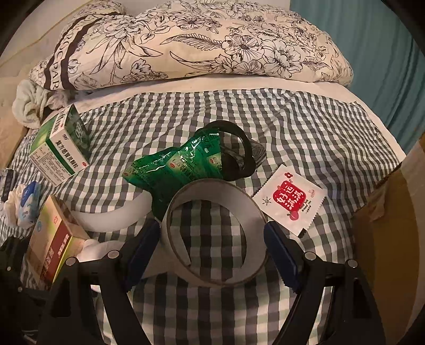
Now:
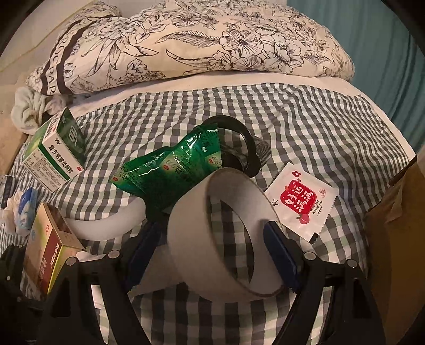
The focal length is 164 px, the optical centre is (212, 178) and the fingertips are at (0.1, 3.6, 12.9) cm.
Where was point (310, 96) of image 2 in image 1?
[306, 102]
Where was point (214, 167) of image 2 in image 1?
[214, 167]
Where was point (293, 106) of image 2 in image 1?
[289, 111]
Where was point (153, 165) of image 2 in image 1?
[160, 163]
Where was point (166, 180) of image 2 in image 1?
[172, 176]
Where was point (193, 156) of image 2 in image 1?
[196, 156]
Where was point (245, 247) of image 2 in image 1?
[240, 239]
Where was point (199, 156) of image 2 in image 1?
[202, 156]
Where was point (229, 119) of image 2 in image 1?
[228, 123]
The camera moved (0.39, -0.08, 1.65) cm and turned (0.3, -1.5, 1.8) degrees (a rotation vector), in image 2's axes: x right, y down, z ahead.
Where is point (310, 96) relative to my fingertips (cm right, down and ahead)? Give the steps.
Same point in image 1: (306, 102)
Lens distortion: too large to triangulate
Depth by eye ≈ 22.5 cm
Right of the camera ≈ 17.2 cm
Down from the camera ≈ -14.3 cm
From the fingertips = (right, down, depth) - fingertips = (17.2, -14.3, 22.5) - (0.1, 3.6, 12.9) = (17.1, -17.9, 9.6) cm
If I closed now, would that point be between the fingertips? no
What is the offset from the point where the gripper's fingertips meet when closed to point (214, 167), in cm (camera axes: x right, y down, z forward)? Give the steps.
Same point in image 1: (214, 167)
Lens distortion: small
Without the rotation = (214, 167) rotated by (-0.3, 1.5, -1.8) degrees = (218, 168)
Shift in x = 218 - 214 = 4 px, too small to triangulate
Depth by eye ≈ 13.8 cm
Right of the camera = (x - centre x) × depth / focal length = (214 - 212) × 13.8 / 164 = 0.2 cm
Down from the camera = (y - centre y) × depth / focal length = (167 - 178) × 13.8 / 164 = -0.9 cm
From the fingertips = (right, down, depth) - fingertips = (0.2, -0.9, 13.8) - (0.1, 3.6, 12.9) = (0.1, -4.5, 0.9) cm
If I closed now, would that point be between the fingertips? no
